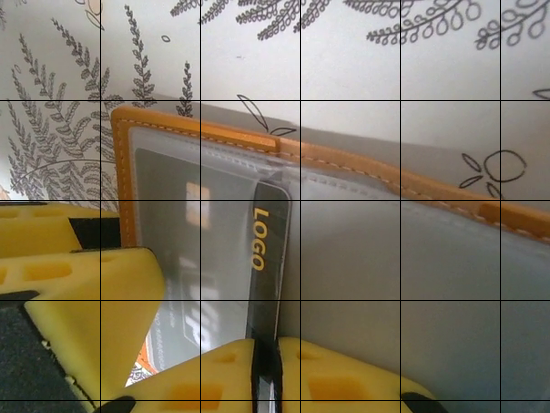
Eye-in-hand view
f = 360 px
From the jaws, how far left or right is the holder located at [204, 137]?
Left by 0.6 inches
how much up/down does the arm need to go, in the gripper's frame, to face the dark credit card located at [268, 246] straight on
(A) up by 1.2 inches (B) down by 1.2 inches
A
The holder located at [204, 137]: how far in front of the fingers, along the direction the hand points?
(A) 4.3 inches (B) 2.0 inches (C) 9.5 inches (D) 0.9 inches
D
